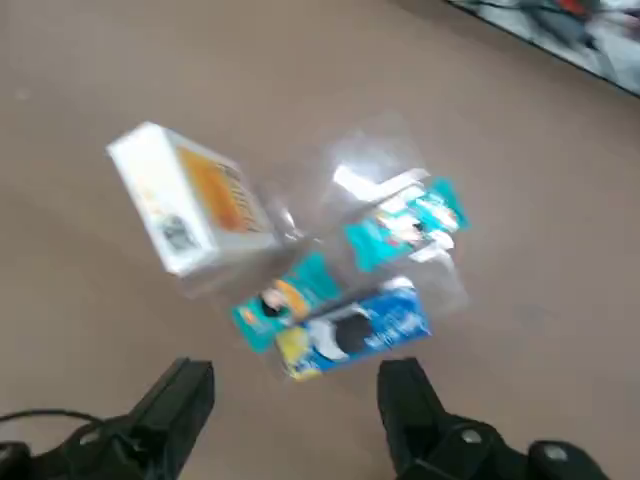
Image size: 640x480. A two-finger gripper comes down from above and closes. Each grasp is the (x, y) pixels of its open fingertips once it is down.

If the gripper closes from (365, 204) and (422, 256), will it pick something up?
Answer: Yes

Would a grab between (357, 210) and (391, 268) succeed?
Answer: Yes

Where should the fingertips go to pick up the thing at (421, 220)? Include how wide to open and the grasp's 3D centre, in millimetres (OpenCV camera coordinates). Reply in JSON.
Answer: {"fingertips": [[384, 192], [418, 259]], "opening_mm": 85, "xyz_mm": [88, -21, 436]}

